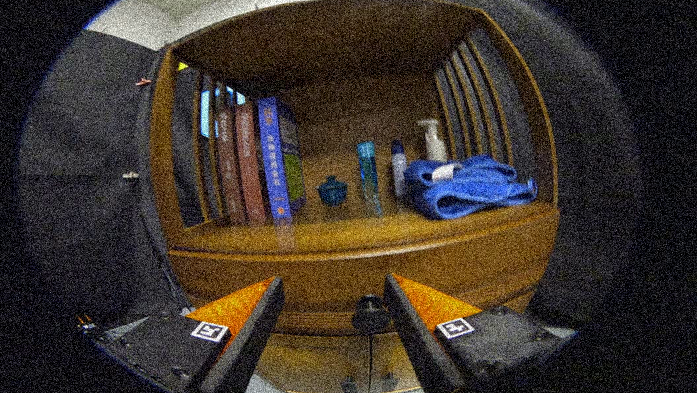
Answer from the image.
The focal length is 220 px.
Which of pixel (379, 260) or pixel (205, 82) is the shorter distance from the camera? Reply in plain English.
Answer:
Going with pixel (379, 260).
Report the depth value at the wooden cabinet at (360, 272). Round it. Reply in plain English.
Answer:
It's roughly 20cm from the lens.
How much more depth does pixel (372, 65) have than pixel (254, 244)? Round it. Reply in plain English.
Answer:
by 19cm
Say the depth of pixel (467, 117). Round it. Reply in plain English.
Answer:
Roughly 39cm.
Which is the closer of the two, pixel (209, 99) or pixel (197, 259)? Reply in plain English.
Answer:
Pixel (197, 259), I think.
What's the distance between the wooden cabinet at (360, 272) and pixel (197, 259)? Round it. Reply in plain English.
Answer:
Estimated: 19cm.
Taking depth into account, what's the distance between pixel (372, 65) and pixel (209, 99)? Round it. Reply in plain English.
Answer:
I'd say 39cm.
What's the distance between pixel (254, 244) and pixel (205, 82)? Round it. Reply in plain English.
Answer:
Close to 39cm.
